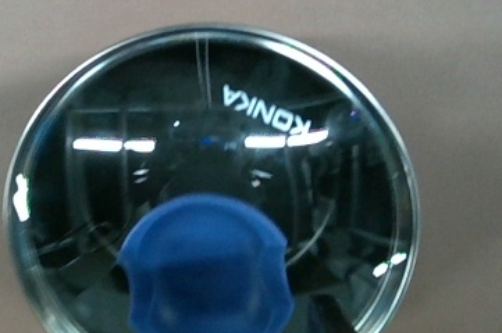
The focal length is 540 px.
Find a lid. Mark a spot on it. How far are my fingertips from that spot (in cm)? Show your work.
Where the fingertips would meet: pixel (149, 324), depth ≈ 16.4 cm
Lid: pixel (237, 121), depth ≈ 20.9 cm
Forward = object depth − fingertip depth = 20.9 − 16.4 = 4.5 cm
Right of the fingertips ≈ 3.1 cm
Down from the fingertips ≈ -6.2 cm
Total distance = √(forward² + right² + down²) = √(4.5² + 3.1² + (-6.2)²) = 8.3 cm
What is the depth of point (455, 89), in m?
0.287
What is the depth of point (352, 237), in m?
0.223
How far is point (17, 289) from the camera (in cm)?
32.9
